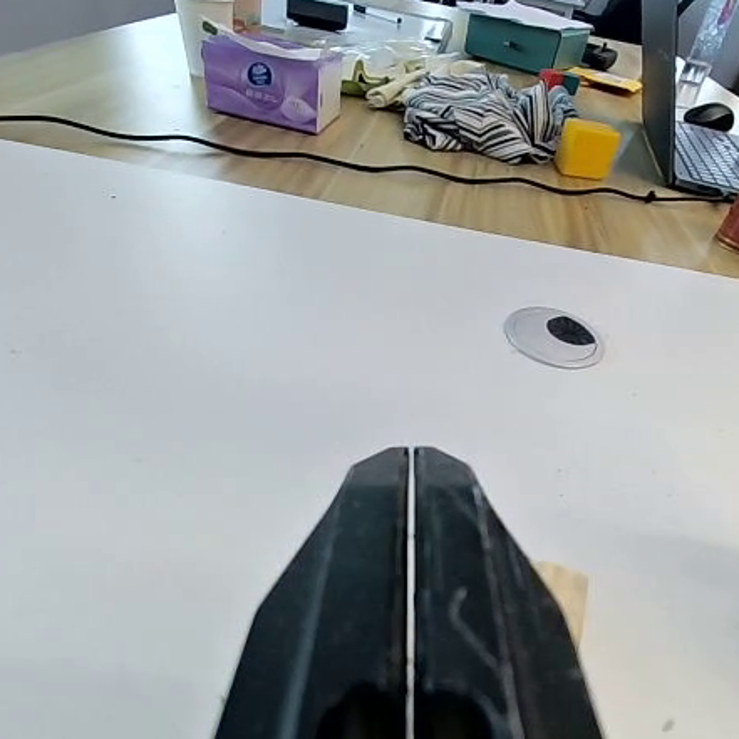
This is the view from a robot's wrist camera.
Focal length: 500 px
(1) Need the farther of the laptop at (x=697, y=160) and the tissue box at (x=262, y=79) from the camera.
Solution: laptop
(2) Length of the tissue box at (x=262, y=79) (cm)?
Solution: 14.4
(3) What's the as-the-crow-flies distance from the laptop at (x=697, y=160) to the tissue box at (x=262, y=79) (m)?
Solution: 0.539
